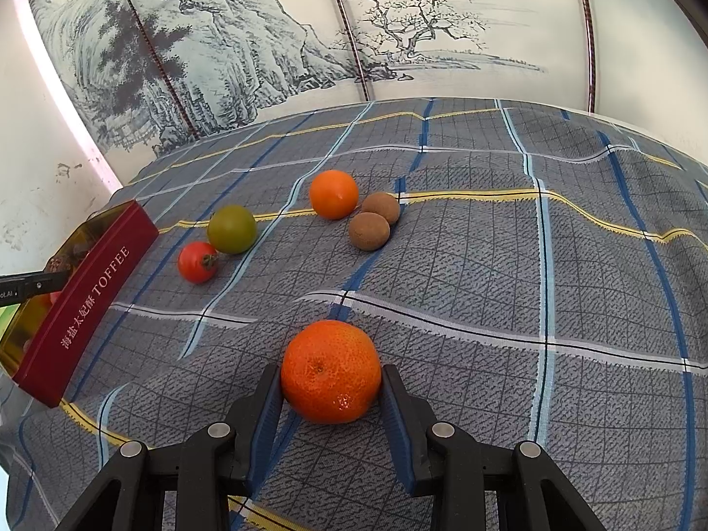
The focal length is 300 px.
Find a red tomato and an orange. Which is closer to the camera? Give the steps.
Red tomato: at (198, 257), depth ~ 19.7 cm
Orange: at (331, 372), depth ~ 10.2 cm
Depths: 10.2 < 19.7
Closer to the camera: orange
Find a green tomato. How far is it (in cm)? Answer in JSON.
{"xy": [231, 231], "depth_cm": 20.4}
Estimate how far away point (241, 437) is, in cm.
7.6
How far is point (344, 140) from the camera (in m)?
0.327
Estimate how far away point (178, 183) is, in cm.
41.3
